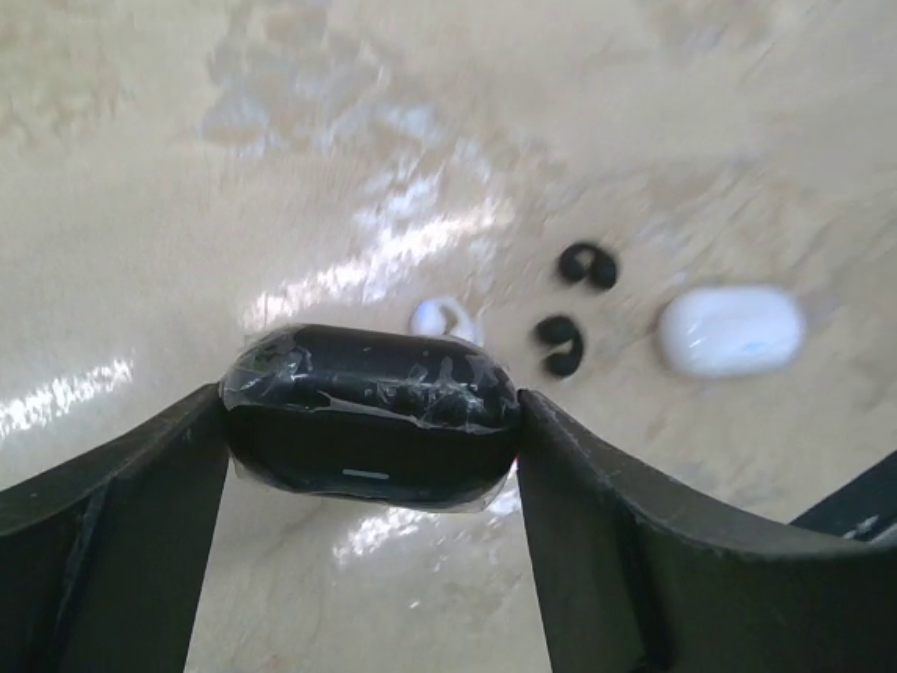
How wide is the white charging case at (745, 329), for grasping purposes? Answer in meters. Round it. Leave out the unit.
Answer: 0.04
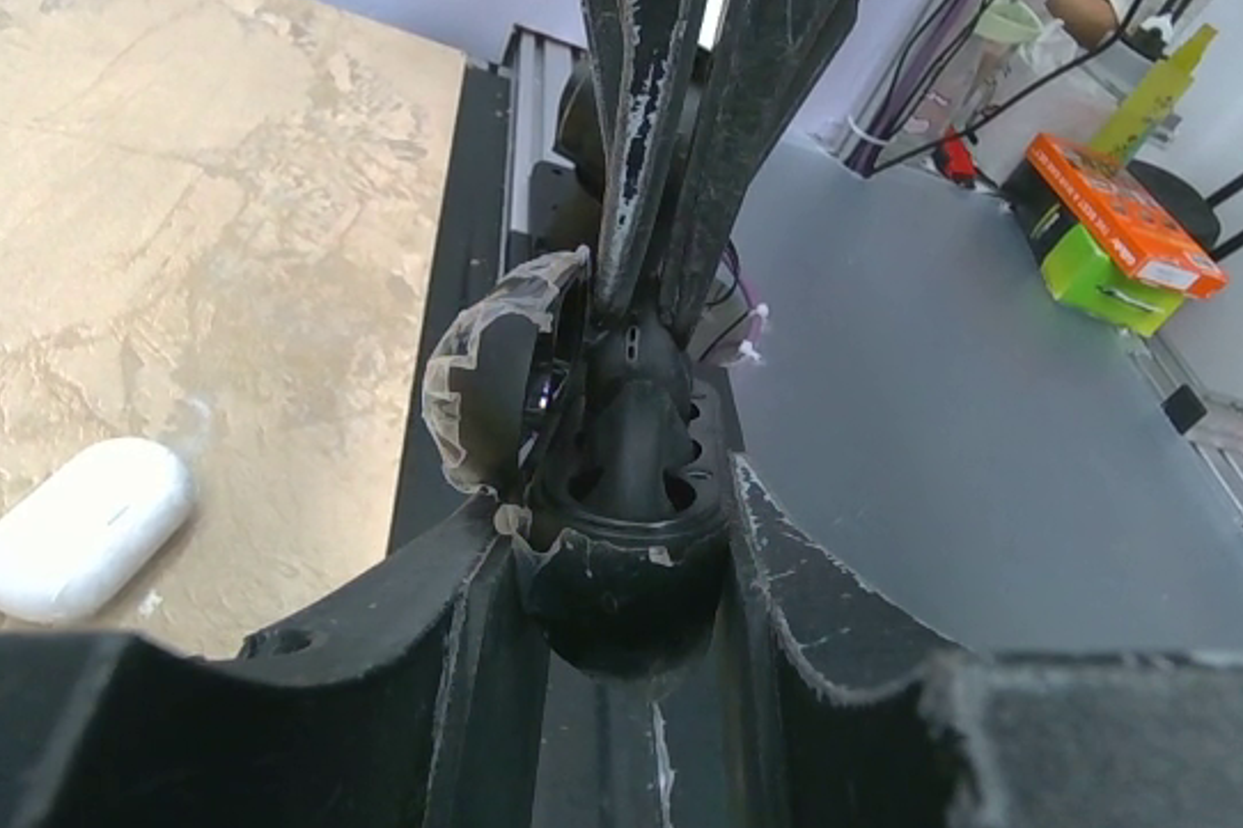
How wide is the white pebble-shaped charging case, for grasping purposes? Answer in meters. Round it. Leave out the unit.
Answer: 0.04
